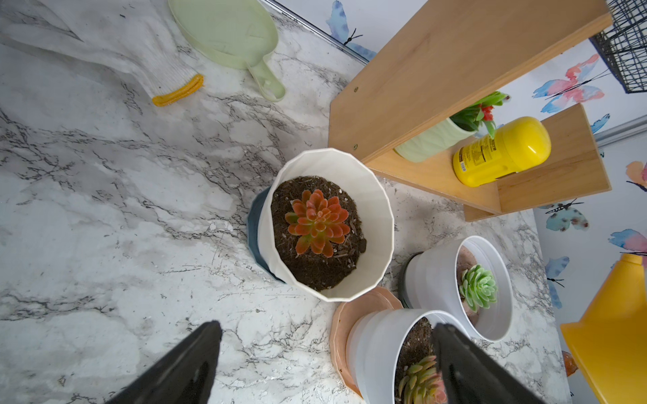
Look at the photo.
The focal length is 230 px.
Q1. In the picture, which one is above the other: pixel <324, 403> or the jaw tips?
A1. The jaw tips.

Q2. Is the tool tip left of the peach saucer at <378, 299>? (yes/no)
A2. Yes.

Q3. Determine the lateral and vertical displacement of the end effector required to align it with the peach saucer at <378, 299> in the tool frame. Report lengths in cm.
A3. 8.0 cm to the right / 19.1 cm down.

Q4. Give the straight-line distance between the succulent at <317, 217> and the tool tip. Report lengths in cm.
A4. 13.5 cm.

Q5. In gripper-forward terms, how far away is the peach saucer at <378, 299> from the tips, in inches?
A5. 7.4 in.

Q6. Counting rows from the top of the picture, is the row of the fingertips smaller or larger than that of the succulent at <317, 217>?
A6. Larger.

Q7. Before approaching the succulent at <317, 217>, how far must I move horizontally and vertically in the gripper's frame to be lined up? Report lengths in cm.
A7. 0.8 cm to the left / 2.4 cm down.

